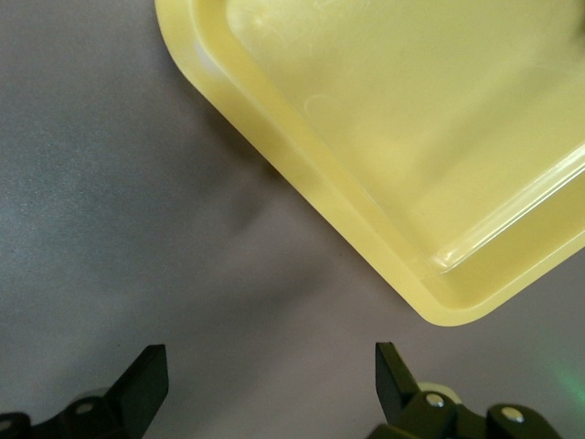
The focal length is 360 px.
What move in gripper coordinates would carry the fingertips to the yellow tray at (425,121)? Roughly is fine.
right 0.08 meters; up 0.11 meters; forward 0.04 meters

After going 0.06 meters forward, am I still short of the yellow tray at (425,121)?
no

